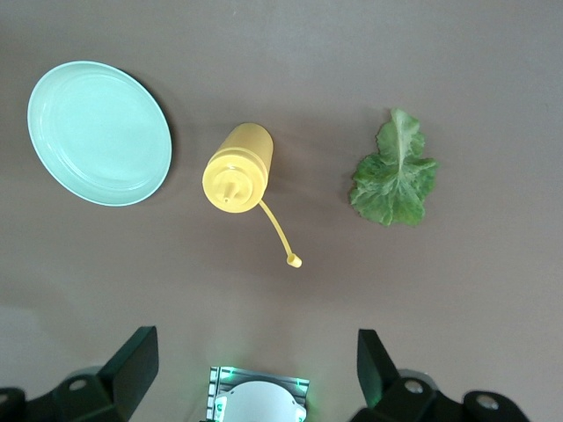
(1) I'd like the real length of the lettuce, please. [millimeters] No need to be exact. Tell me briefly.
Solution: It comes to about 159 millimeters.
(2) Given the plate and the bottle, return the one farther from the camera. Tell me briefly.
Solution: The plate, by depth.
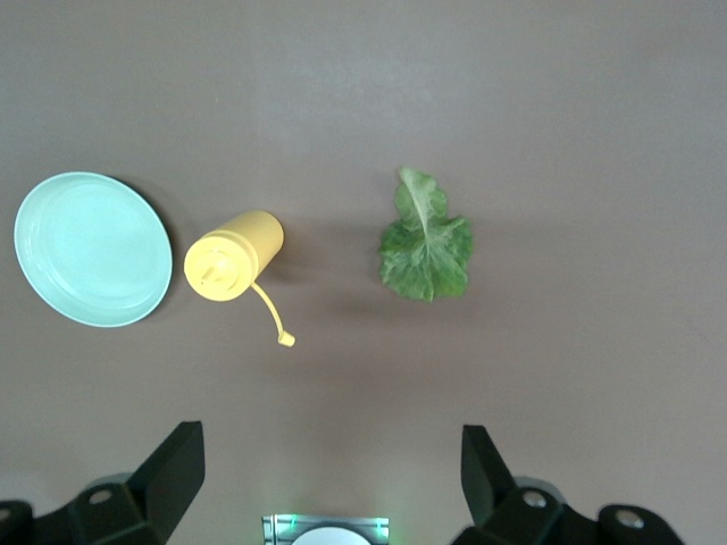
(3) Given the yellow squeeze bottle and the mint green plate, return the one farther from the camera. Tell me briefly.
Solution: The mint green plate, by depth.
